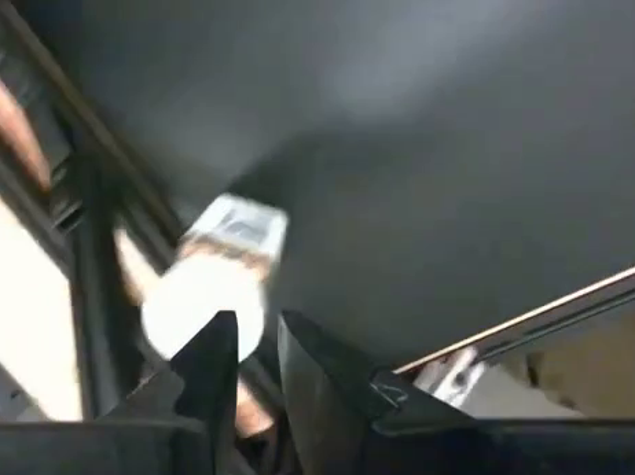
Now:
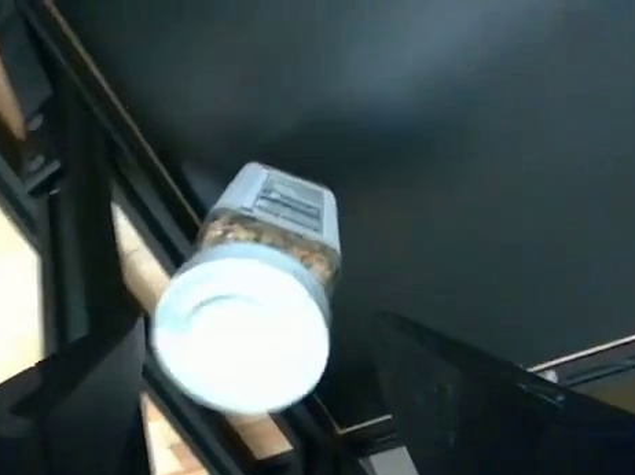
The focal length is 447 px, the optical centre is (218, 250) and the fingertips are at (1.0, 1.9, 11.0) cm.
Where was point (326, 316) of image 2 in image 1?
[264, 304]
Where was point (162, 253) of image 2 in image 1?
[151, 262]
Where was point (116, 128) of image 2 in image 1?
[119, 170]
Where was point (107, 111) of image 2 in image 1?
[112, 158]
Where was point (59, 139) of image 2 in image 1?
[78, 186]
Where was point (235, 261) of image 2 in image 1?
[199, 269]
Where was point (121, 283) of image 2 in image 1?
[120, 287]
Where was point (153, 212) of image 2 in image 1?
[145, 230]
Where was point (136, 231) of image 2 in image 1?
[132, 248]
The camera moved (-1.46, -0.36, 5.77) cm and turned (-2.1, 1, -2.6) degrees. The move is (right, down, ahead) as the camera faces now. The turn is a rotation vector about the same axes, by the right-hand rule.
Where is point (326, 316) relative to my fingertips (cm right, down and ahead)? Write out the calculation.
Match in image 1: (264, 304)
Lens distortion: small
Corrected for the turn = (264, 304) rotated by (2.1, -1, 2.6) degrees = (254, 289)
Shift in x = 254 − 326 = -72 px
Pixels from centre = 254 − 218 = 36 px
Depth = (focal length × move right − pixels from centre × move ahead) / shift = (447 × (-1.46) − 36 × 5.77) / (-72) = (-652.62 − 207.72) / (-72) = -860.34 / (-72) = 11.9 cm
Right of the camera = (x − centre x) × depth / focal length = (326 − 218) × 11.9 / 447 = 2.9 cm
Down from the camera = (y − centre y) × depth / focal length = (316 − 250) × 11.9 / 447 = 1.8 cm
From the fingertips = (right, down, depth) − fingertips = (2.9, 1.8, 11.9) − (1.0, 1.9, 11.0) = (1.9, -0.1, 0.9) cm
Would the fingertips close on that exact spot? maybe
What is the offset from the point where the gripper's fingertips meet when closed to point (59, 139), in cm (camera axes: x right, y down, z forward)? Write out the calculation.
Match in image 1: (78, 186)
Lens distortion: small
Corrected for the turn = (78, 186) rotated by (2.1, -1, 2.6) degrees = (72, 162)
Shift in y = 162 − 139 = 23 px
Pixels from centre = 162 − 250 = -88 px
Depth = (focal length × move down − pixels from centre × move ahead) / shift = (447 × (-0.36) − (-88) × 5.77) / 23 = (-160.92 − (-507.76)) / 23 = 346.84 / 23 = 15.1 cm
Right of the camera = (x − centre x) × depth / focal length = (59 − 218) × 15.1 / 447 = -5.4 cm
Down from the camera = (y − centre y) × depth / focal length = (139 − 250) × 15.1 / 447 = -3.7 cm
From the fingertips = (right, down, depth) − fingertips = (-5.4, -3.7, 15.1) − (1.0, 1.9, 11.0) = (-6.4, -5.6, 4.1) cm
Would the fingertips close on that exact spot? no
